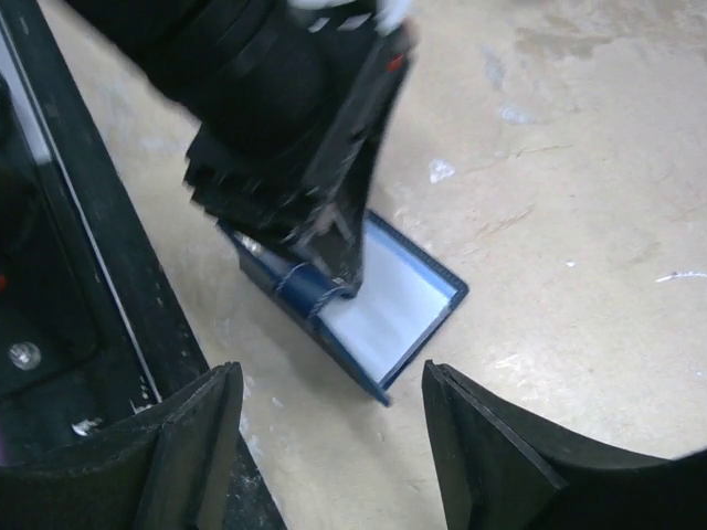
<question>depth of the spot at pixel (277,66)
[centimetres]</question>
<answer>15.5 cm</answer>
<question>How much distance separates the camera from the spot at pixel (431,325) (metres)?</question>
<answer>0.263 m</answer>
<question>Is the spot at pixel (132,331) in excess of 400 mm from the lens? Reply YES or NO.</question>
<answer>NO</answer>
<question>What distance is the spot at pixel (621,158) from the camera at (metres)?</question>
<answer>0.328 m</answer>
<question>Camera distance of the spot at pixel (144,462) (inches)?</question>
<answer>2.9 in</answer>
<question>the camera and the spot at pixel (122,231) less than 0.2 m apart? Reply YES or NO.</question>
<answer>NO</answer>
